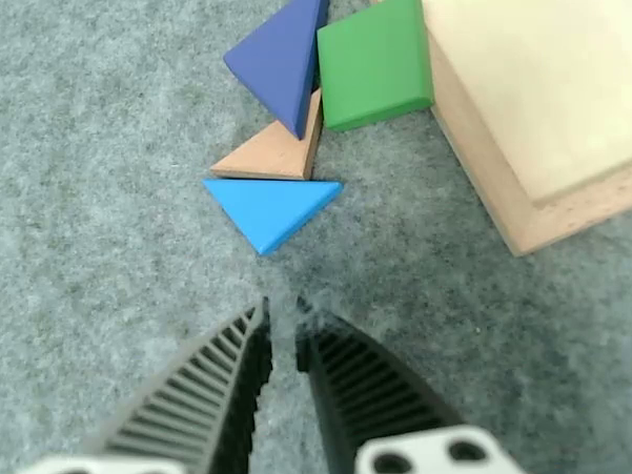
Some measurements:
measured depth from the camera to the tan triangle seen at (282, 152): 160mm
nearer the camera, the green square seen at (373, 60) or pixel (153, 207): The green square seen at (373, 60)
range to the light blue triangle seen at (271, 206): 157mm
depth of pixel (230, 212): 160mm
